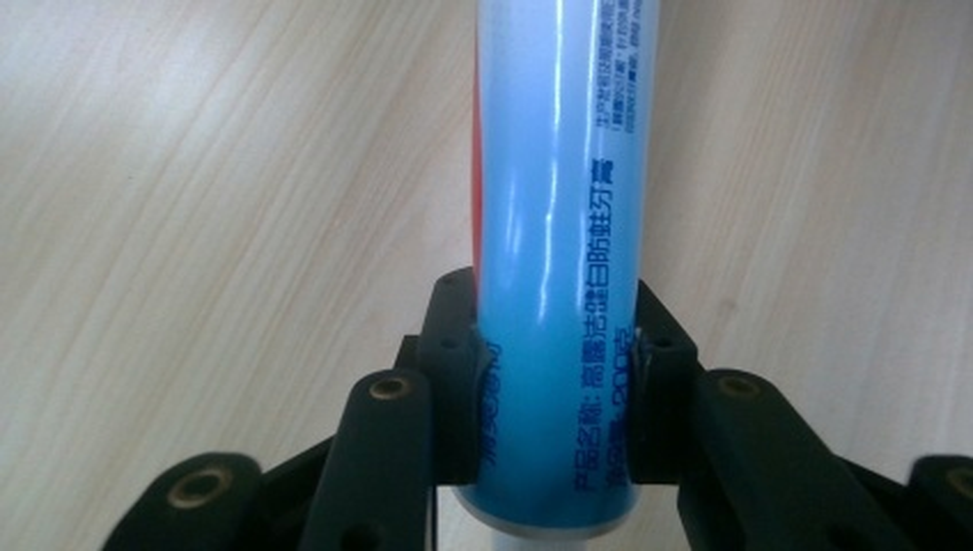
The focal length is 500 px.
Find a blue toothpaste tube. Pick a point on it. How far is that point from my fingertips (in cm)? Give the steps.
Where the fingertips would meet: at (529, 308), depth ~ 11.4 cm
Blue toothpaste tube: at (565, 51), depth ~ 7.4 cm
Ahead = object depth - fingertip depth = 7.4 - 11.4 = -4.0 cm
Right of the fingertips ~ 0.2 cm
Down from the fingertips ~ -4.1 cm
Total distance = sqrt(ahead**2 + right**2 + down**2) = sqrt((-4.0)**2 + 0.2**2 + (-4.1)**2) = 5.7 cm
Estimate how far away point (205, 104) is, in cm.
21.0
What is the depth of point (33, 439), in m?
0.186
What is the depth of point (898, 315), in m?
0.152
